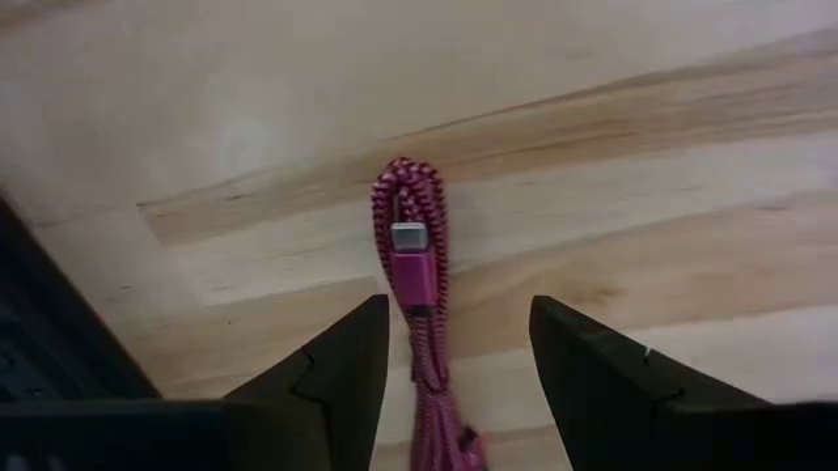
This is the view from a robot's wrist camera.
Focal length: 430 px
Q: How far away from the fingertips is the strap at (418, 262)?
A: 37 millimeters
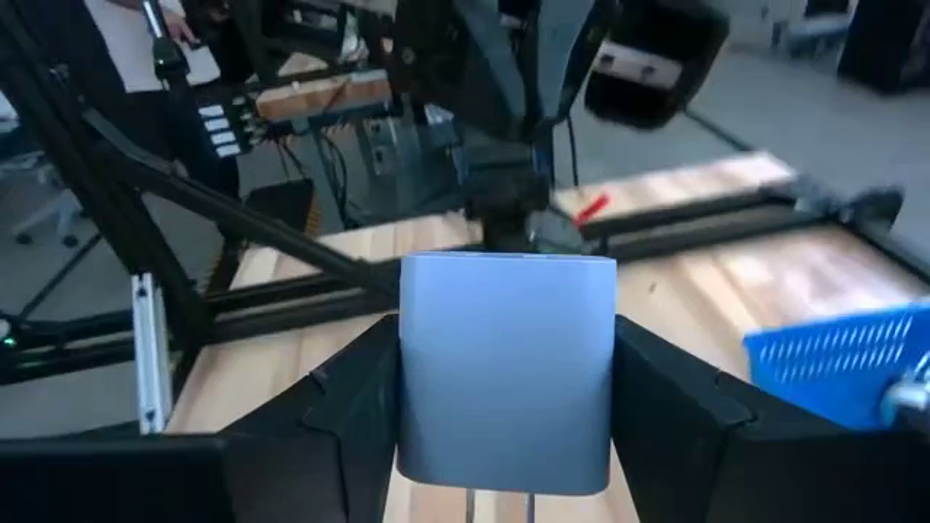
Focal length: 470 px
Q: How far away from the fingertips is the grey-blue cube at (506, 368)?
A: 20 millimeters
